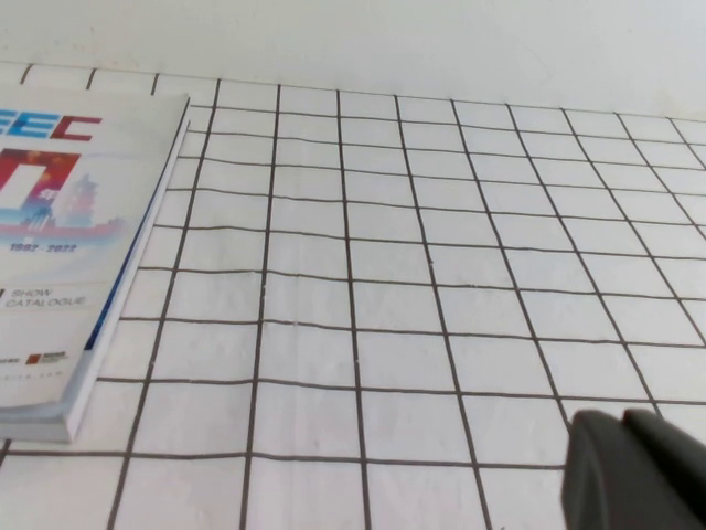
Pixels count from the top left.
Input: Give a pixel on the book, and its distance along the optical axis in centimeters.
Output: (66, 221), 35.7 centimeters
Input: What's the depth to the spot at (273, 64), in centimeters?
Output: 52.5
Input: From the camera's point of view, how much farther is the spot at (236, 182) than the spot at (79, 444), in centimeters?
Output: 15.5
